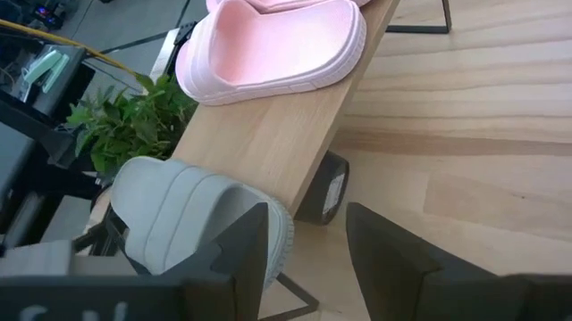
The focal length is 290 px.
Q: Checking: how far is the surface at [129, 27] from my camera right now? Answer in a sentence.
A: Seen from the camera, the surface at [129, 27] lies at a depth of 355.6 cm.
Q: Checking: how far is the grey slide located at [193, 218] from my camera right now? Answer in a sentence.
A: Seen from the camera, the grey slide located at [193, 218] lies at a depth of 22.8 cm.
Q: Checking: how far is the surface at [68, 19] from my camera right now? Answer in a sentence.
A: Seen from the camera, the surface at [68, 19] lies at a depth of 520.0 cm.
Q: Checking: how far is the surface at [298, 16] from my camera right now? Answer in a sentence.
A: Seen from the camera, the surface at [298, 16] lies at a depth of 27.8 cm.
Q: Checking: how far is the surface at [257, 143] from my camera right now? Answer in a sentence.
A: Seen from the camera, the surface at [257, 143] lies at a depth of 29.7 cm.
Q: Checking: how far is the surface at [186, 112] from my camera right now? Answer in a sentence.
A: Seen from the camera, the surface at [186, 112] lies at a depth of 46.2 cm.
